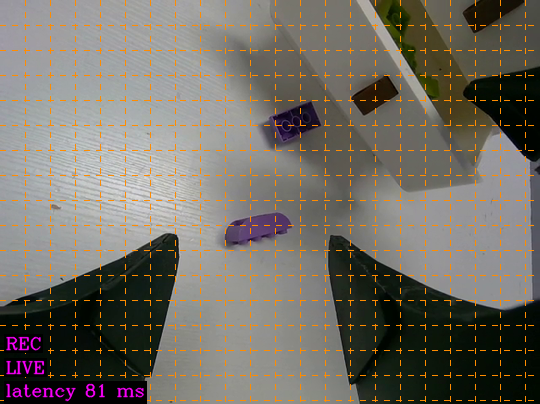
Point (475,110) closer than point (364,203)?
Yes.
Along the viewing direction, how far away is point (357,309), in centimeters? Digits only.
10.1
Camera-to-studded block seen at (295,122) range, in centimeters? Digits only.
38.2
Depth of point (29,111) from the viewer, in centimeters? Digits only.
26.4
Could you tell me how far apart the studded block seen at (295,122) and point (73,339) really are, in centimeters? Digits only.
34.5
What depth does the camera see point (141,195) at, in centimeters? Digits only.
30.1
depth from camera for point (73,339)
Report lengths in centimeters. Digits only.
7.0
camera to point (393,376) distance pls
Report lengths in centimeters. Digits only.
7.7
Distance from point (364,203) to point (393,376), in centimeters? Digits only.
38.8
